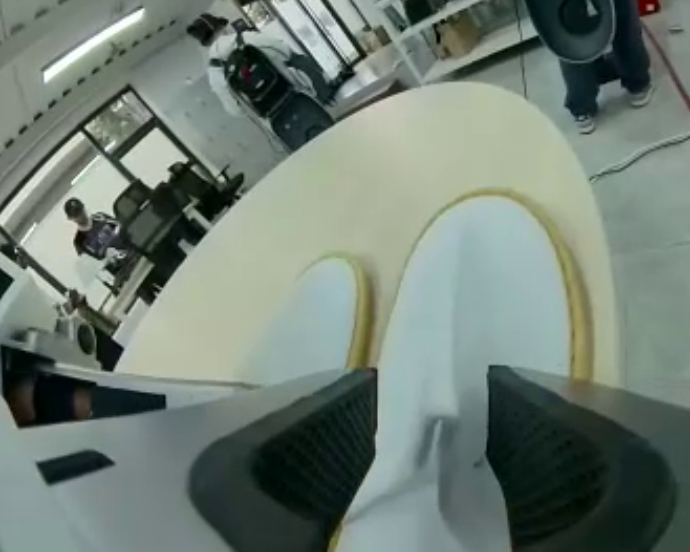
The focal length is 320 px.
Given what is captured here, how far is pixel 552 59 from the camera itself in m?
1.695

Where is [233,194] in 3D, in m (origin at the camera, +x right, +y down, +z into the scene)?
(-1.509, -1.040, 4.207)

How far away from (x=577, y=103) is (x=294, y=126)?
1.565m

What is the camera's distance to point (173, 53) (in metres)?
4.127

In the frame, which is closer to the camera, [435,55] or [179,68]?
[435,55]

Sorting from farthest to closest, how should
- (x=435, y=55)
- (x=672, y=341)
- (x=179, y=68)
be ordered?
1. (x=179, y=68)
2. (x=435, y=55)
3. (x=672, y=341)

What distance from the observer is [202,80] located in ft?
13.811

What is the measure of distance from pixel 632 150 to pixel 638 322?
2.691 feet

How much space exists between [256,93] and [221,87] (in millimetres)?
230

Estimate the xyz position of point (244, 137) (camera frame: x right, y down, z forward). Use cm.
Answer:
(-163.9, -207.0, 470.4)

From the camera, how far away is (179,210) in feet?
7.861

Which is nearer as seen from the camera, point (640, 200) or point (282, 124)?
point (640, 200)

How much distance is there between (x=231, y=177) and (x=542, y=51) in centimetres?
443.6

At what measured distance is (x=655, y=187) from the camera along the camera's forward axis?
2.599 ft

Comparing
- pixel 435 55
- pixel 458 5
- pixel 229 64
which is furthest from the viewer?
pixel 435 55

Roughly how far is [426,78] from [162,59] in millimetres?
4155

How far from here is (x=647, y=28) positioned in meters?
1.082

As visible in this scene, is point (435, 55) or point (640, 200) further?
point (435, 55)

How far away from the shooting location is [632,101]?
0.994 m

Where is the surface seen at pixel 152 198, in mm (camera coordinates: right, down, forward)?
(-1407, -497, 2187)

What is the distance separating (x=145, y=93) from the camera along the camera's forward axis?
4.133 m

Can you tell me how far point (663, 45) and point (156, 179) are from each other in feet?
19.802

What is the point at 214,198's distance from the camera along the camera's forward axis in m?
4.153
